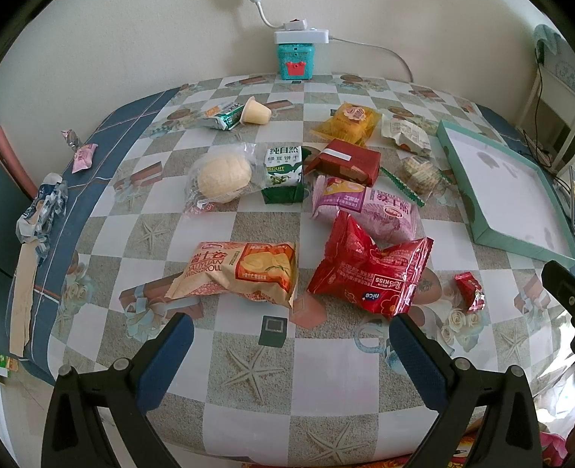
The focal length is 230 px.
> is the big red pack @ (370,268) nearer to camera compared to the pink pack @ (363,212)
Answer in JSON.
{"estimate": true}
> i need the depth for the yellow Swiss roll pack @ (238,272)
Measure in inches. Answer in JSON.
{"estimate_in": 6.1}
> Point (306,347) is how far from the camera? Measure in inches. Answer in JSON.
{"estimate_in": 6.3}
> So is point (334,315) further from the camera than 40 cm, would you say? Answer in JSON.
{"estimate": false}
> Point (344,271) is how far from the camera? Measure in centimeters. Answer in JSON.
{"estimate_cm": 15.8}
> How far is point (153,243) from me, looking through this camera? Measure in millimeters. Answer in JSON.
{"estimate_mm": 221}
